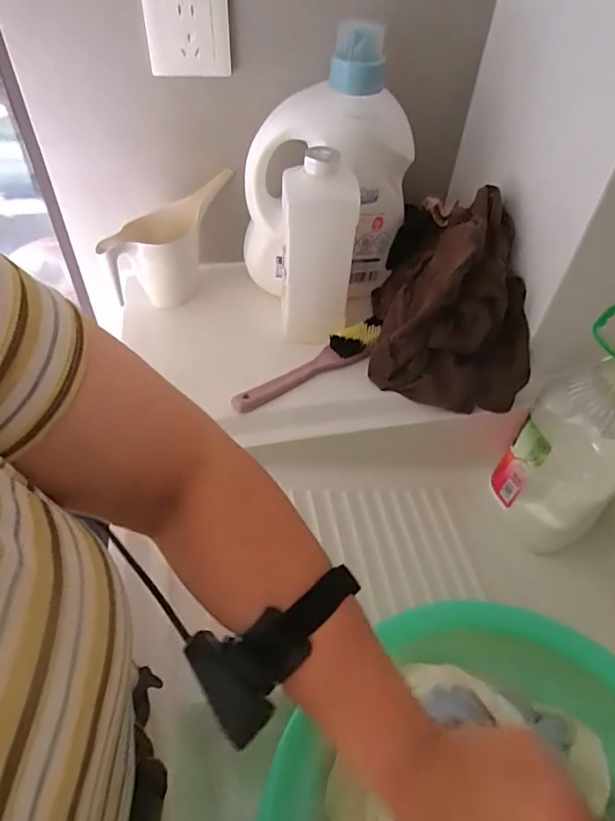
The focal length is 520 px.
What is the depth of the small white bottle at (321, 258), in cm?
60.1
